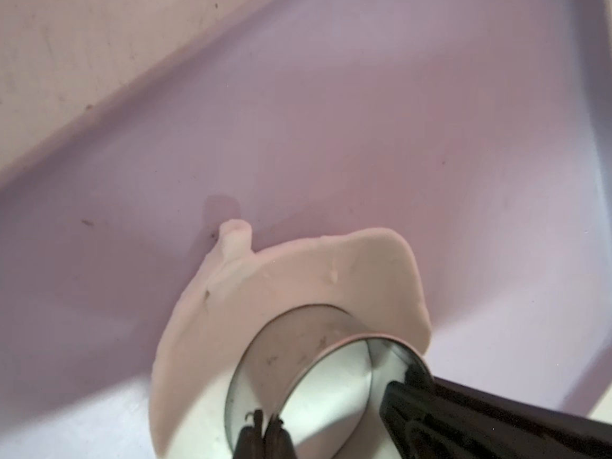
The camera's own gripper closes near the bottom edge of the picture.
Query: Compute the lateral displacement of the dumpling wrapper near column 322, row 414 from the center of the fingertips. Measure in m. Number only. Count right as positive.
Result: 0.022
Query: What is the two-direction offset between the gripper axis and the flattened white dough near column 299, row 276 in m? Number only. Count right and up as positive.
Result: 0.013, 0.029
